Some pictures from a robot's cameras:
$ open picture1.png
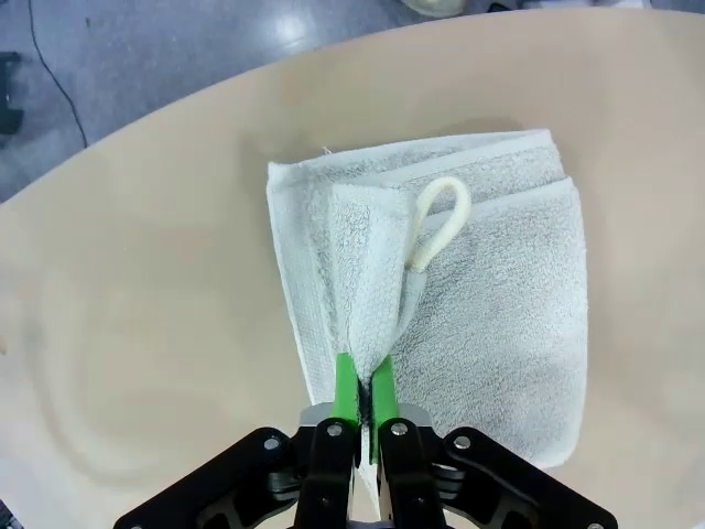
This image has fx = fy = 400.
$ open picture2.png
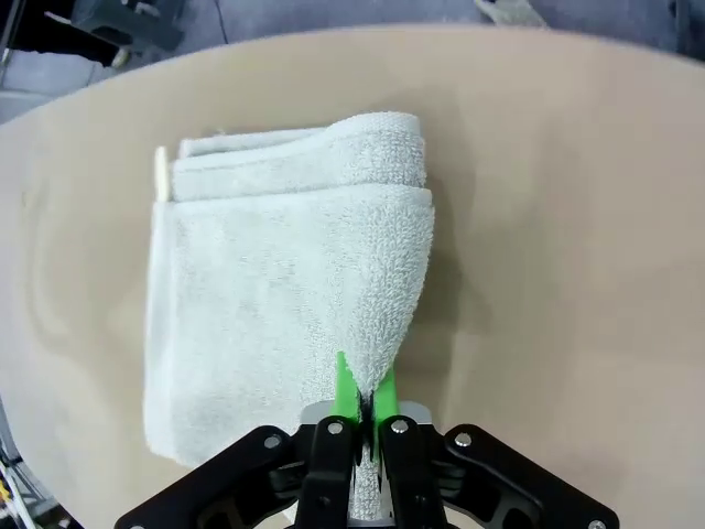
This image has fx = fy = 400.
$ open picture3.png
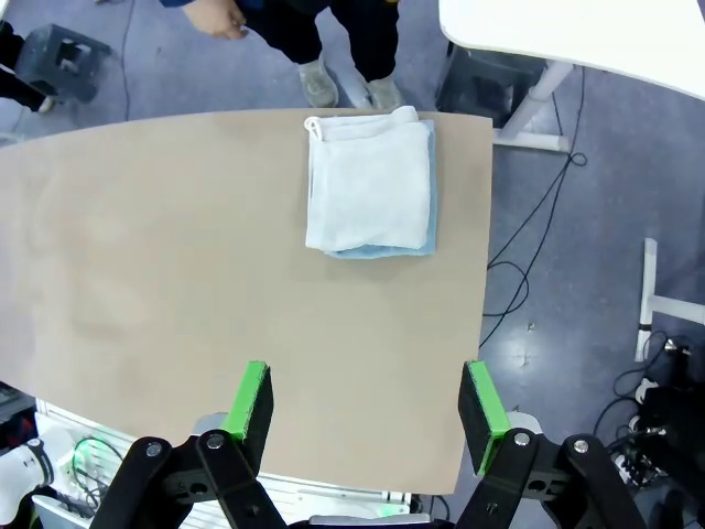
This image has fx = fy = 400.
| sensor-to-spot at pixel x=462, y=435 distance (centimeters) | 57.3 |
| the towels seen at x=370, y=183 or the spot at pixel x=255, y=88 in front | towels seen at x=370, y=183 |
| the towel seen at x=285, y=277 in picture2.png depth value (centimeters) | 16.3 |
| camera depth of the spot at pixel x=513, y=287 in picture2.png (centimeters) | 16.5 |
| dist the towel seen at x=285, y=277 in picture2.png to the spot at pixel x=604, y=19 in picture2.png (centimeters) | 116.2 |
